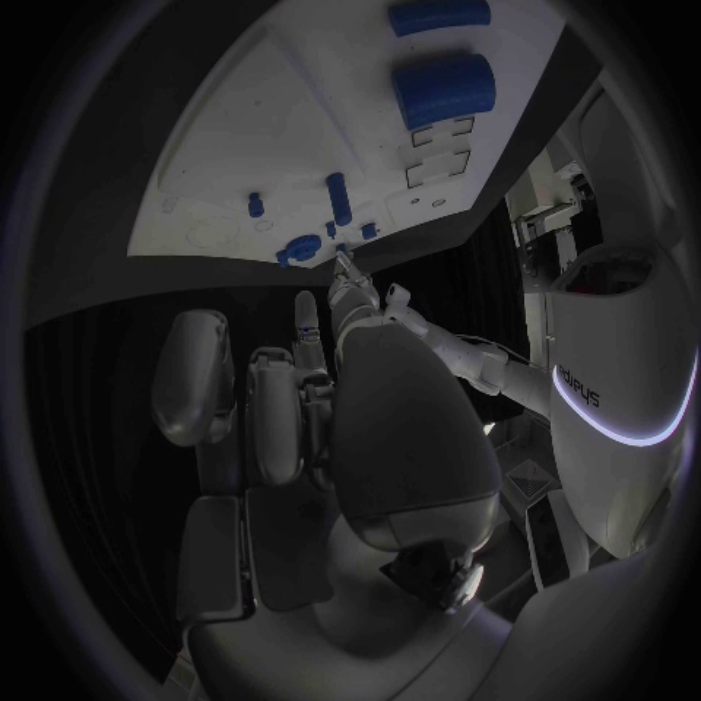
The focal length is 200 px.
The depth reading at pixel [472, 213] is 34.6 centimetres.
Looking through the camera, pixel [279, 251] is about 31.5 centimetres away.
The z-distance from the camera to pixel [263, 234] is 24.1 centimetres.
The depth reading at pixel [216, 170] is 9.7 centimetres.
